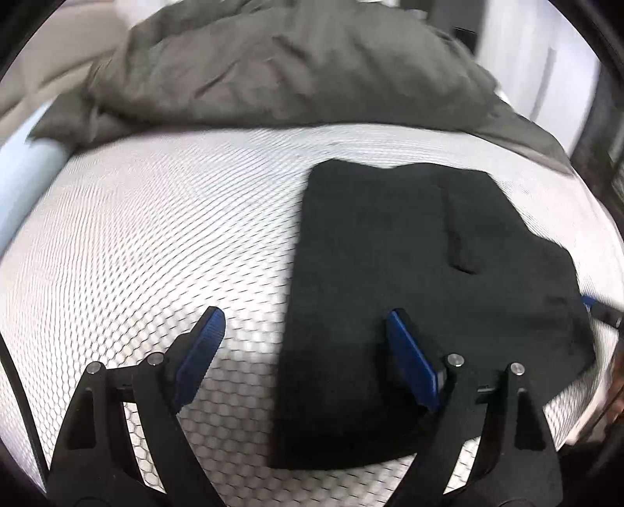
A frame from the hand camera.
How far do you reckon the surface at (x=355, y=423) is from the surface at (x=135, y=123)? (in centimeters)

Around 63.5 cm.

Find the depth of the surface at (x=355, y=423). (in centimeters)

It's roughly 9.5 cm from the lens.

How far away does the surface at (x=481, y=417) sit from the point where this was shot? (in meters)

I'd say 0.041 m.

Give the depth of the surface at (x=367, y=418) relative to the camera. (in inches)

About 3.8 in from the camera.

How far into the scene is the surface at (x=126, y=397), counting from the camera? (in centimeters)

Depth: 5.5 cm.

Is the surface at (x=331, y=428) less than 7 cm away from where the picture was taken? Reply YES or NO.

NO.

